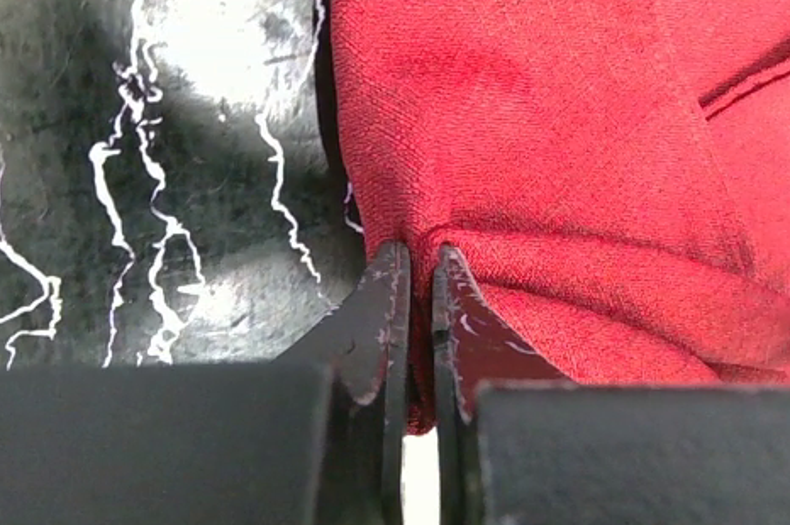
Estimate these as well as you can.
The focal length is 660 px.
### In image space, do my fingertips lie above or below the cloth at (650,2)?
below

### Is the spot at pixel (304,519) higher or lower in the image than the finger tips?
lower

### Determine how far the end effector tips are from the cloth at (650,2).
about 9.9 centimeters

